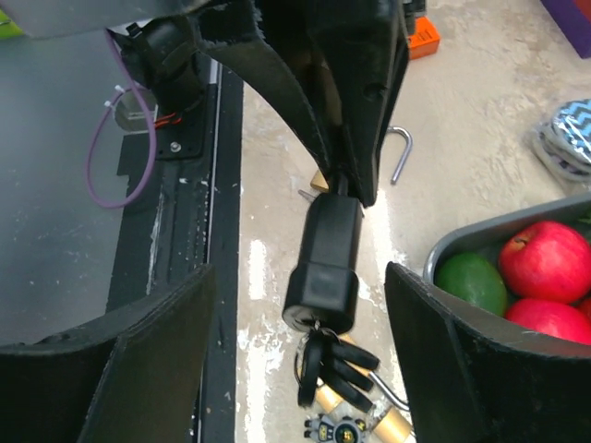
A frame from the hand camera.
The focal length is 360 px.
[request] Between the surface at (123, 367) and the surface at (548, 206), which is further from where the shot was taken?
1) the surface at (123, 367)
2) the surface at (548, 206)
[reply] 2)
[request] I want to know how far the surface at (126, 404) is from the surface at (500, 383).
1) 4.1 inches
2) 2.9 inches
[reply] 2)
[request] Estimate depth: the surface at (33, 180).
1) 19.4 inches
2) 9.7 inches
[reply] 1)
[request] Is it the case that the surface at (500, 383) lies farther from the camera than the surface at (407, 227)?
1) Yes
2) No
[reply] 2)
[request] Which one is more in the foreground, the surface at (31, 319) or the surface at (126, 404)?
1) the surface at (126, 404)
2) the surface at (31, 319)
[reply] 1)
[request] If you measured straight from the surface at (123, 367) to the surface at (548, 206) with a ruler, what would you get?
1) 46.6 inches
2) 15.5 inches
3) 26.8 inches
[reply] 2)
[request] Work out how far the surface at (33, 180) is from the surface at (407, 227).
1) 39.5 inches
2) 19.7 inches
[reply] 2)
